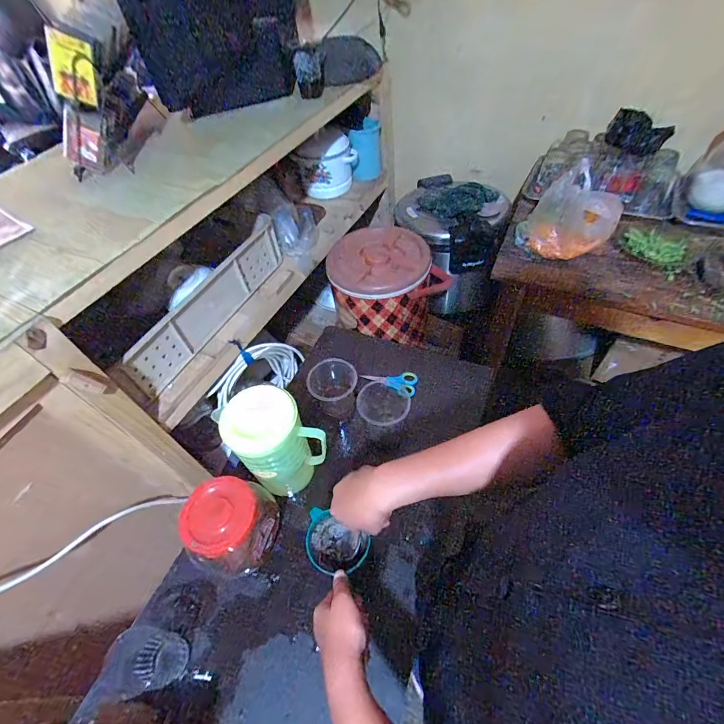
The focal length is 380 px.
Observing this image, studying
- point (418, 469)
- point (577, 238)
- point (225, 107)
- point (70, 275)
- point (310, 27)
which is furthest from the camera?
point (310, 27)

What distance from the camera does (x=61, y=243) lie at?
70.2 centimetres

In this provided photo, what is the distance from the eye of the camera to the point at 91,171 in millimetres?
860

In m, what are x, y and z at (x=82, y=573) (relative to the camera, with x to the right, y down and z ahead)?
(-0.616, 0.467, 0.841)

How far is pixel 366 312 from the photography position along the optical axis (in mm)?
983

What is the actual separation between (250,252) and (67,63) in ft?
1.56

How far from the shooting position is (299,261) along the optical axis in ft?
3.76

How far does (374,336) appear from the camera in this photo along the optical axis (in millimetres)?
1041

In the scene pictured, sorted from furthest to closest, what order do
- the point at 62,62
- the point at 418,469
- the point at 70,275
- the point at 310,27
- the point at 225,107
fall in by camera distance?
the point at 310,27 > the point at 225,107 > the point at 62,62 > the point at 70,275 > the point at 418,469

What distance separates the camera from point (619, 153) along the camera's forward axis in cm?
104.0

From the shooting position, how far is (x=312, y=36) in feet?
4.12

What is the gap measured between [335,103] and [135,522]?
4.174 ft

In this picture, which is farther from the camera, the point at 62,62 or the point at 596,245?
the point at 596,245

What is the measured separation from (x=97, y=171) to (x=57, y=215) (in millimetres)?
169

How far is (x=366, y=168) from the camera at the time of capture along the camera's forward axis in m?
1.41

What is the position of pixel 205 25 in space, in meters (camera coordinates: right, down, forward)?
(-0.380, -0.821, 0.928)

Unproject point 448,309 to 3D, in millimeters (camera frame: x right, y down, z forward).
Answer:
(235, -141, 1030)

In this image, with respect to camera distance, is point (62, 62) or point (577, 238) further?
point (577, 238)

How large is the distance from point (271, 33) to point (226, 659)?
1292 millimetres

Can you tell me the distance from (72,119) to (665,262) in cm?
136.0

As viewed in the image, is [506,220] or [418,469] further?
[506,220]

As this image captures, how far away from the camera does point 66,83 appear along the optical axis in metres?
0.72

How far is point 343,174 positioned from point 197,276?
70.1 cm
